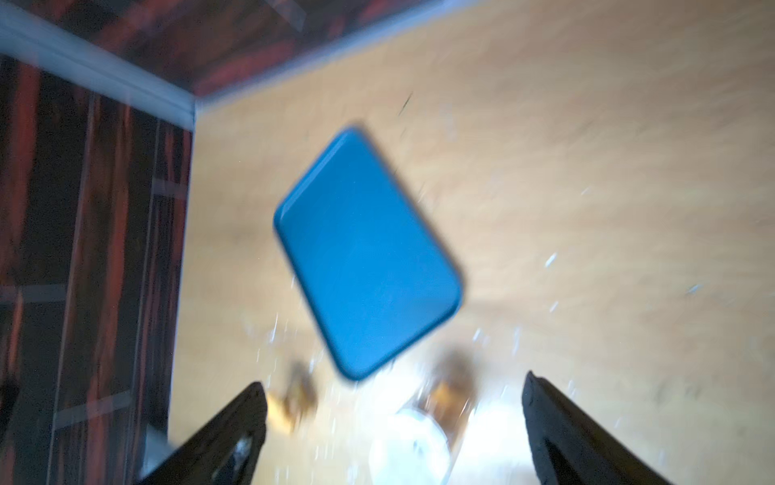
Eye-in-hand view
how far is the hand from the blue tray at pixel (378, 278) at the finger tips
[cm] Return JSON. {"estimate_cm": 28.3}
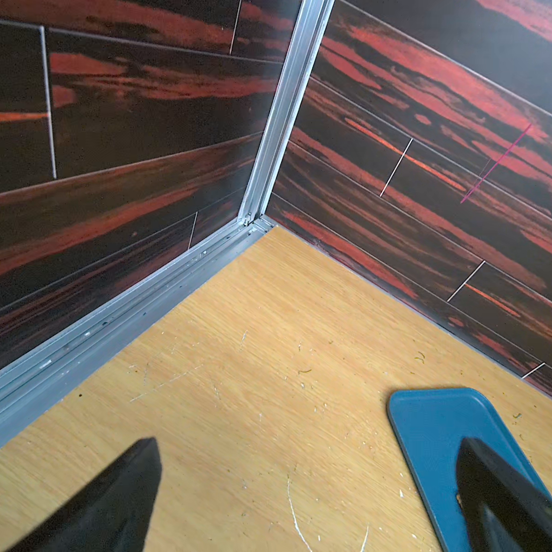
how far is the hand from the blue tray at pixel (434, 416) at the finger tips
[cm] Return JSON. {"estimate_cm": 44.0}
